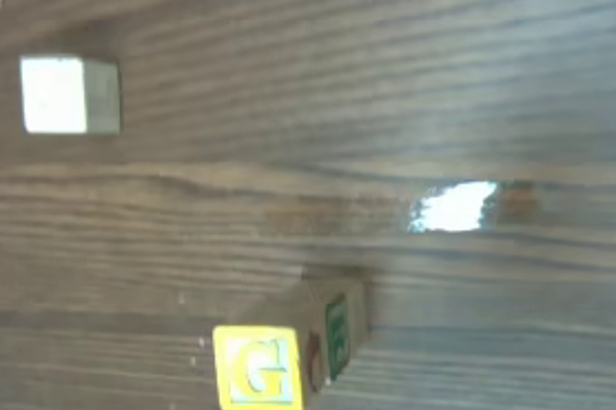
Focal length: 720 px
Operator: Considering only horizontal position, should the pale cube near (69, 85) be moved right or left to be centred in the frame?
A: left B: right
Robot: B: right
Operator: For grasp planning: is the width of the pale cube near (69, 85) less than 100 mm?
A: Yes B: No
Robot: A: Yes
